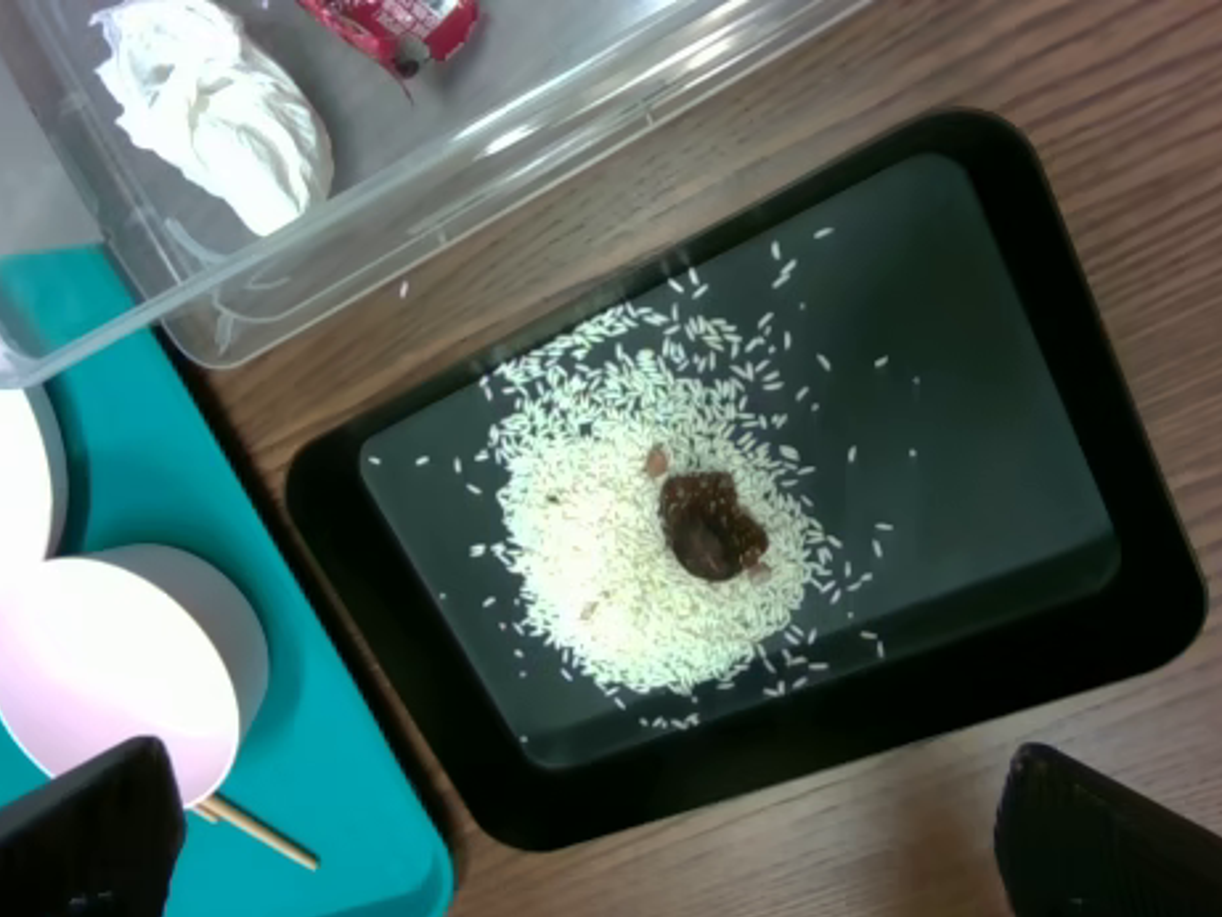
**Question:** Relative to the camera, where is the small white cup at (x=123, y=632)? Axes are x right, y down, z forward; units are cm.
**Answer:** (-20.6, 7.1, 38.2)

